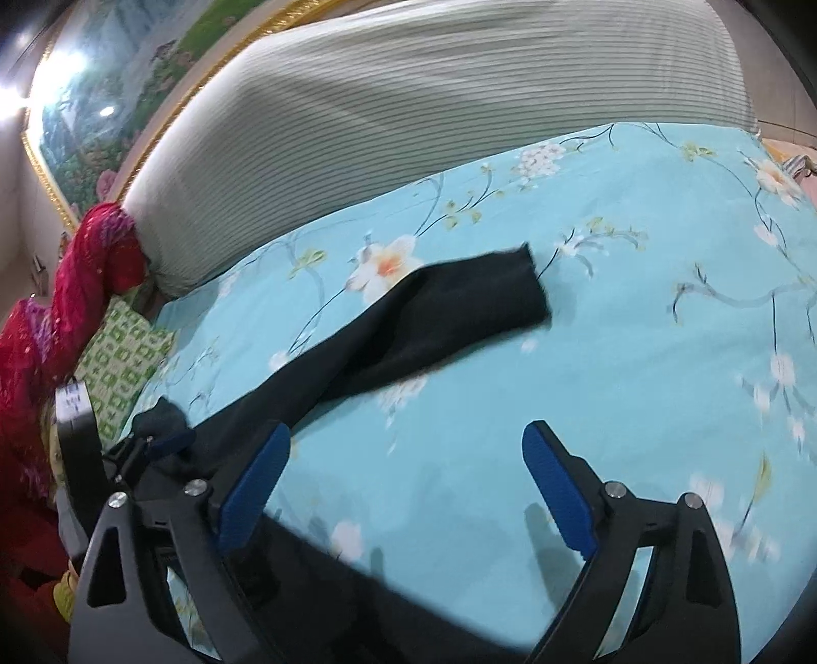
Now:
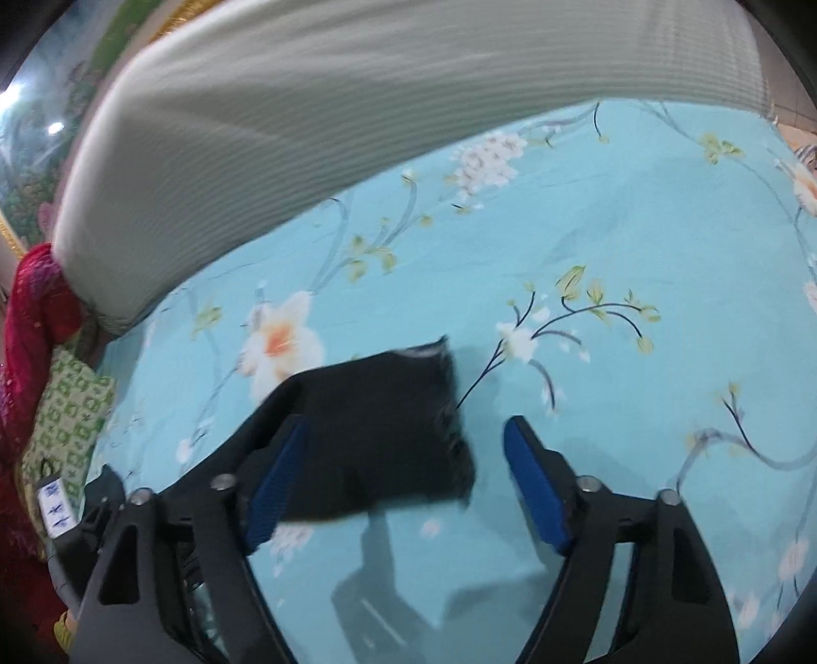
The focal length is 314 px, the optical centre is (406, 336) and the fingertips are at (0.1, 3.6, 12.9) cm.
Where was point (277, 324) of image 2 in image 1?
[386, 256]
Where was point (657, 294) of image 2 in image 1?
[648, 227]
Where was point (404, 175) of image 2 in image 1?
[483, 166]
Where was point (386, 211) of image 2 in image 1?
[471, 187]
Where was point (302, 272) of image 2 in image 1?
[405, 224]
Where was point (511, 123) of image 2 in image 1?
[555, 137]
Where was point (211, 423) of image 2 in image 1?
[313, 333]
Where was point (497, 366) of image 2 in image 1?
[557, 260]
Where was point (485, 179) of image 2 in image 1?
[538, 170]
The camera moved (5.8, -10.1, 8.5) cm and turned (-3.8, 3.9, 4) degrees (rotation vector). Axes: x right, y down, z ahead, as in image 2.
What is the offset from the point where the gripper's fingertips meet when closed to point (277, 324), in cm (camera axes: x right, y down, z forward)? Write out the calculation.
Same point in image 1: (386, 256)
Lens distortion: small
Corrected for the turn = (386, 256) rotated by (3.8, -3.9, -4) degrees = (357, 235)
Parallax in y = 235 - 324 = -89 px
Pixels from centre = 235 - 336 = -101 px
Depth = (focal length · move down - pixels from centre · move ahead) / parallax = (314 · (-10.1) - (-101) · 8.5) / (-89) = (-3171.4 - (-858.5)) / (-89) = -2312.9 / (-89) = 26.0 cm
Right of the camera ≈ -11.4 cm
Down from the camera ≈ -1.1 cm
From the fingertips = (right, down, depth) - fingertips = (-11.4, -1.1, 26.0) - (0.1, 3.6, 12.9) = (-11.5, -4.7, 13.1) cm
If I closed now, would that point be between the fingertips? no
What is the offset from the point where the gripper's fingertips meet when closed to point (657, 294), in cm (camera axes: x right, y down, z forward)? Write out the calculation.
Same point in image 1: (648, 227)
Lens distortion: too large to triangulate
Depth by eye ≈ 12.1 cm
Right of the camera ≈ 12.8 cm
Down from the camera ≈ -2.2 cm
From the fingertips = (right, down, depth) - fingertips = (12.8, -2.2, 12.1) - (0.1, 3.6, 12.9) = (12.7, -5.8, -0.8) cm
If I closed now, would that point be between the fingertips? no
